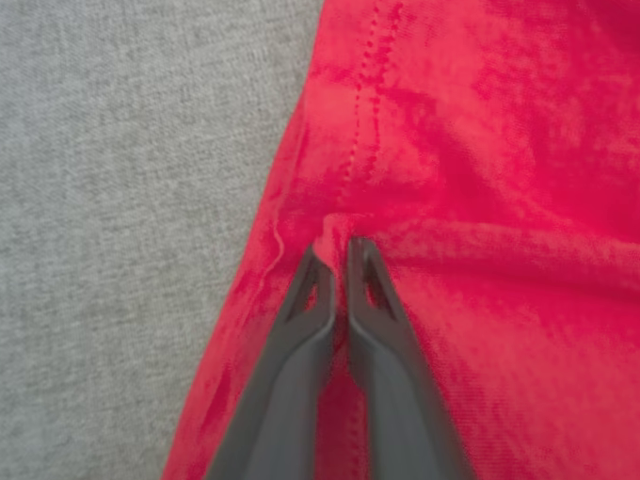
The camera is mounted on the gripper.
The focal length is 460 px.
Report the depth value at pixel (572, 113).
Roughly 10.0 cm

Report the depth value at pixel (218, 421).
Roughly 9.1 cm

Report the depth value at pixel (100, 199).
Roughly 10.5 cm

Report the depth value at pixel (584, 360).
Roughly 9.0 cm

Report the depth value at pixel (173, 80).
Roughly 11.2 cm

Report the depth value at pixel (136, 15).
Roughly 11.7 cm

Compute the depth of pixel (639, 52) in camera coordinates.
Roughly 9.8 cm

